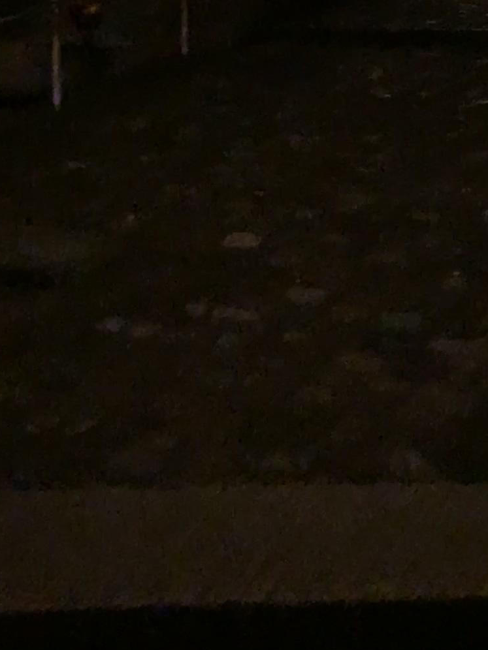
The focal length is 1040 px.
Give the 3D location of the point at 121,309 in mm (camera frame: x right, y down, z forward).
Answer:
(-274, -36, 2342)

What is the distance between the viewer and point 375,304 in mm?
2356

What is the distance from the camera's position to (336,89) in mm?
4279

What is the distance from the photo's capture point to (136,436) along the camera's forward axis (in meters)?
1.80

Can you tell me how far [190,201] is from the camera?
118 inches

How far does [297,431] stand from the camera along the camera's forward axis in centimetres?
183

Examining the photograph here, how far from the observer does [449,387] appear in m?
2.00

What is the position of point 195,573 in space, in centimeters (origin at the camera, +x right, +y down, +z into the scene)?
(-7, 33, 145)

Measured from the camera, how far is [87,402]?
1921mm

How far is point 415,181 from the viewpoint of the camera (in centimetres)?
315

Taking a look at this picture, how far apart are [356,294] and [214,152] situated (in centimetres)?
119

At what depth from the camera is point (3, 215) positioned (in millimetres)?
2902

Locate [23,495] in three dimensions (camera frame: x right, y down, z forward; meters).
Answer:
(-0.33, 0.25, 1.60)
